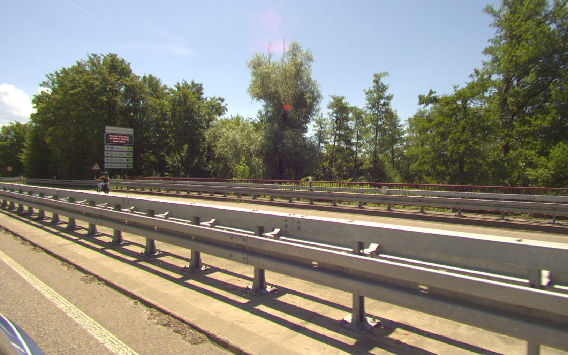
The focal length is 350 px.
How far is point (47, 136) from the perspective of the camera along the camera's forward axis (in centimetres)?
5345

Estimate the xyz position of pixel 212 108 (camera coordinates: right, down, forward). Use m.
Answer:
(-7.95, -7.45, 38.94)

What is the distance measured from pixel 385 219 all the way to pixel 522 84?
770 inches

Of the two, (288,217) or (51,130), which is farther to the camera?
(51,130)

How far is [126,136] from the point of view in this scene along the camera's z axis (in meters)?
42.0

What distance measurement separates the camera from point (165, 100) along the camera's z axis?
4604 centimetres

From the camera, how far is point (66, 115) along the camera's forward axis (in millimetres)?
47948

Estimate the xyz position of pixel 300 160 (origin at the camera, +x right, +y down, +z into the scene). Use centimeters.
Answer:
(169, -159, 3440)

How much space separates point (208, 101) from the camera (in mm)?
39862

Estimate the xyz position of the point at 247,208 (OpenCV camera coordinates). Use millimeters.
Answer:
(-1802, 1470, 17509)

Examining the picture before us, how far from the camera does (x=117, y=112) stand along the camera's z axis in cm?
3968

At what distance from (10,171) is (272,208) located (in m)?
68.7

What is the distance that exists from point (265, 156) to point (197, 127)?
9741mm

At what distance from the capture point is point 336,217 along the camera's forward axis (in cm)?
1360

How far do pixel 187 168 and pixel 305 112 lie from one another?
13187 mm

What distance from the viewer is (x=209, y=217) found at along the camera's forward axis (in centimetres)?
1323

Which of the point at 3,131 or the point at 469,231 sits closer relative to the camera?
the point at 469,231

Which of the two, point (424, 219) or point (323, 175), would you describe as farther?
point (323, 175)

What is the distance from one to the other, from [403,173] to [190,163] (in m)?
27.7

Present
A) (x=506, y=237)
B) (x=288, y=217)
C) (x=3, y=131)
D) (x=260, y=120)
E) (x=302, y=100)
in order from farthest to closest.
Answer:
1. (x=3, y=131)
2. (x=260, y=120)
3. (x=302, y=100)
4. (x=288, y=217)
5. (x=506, y=237)

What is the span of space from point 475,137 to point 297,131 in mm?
15274

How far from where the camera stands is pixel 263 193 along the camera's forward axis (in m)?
18.4

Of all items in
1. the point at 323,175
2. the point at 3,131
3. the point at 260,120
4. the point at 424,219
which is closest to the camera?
the point at 424,219
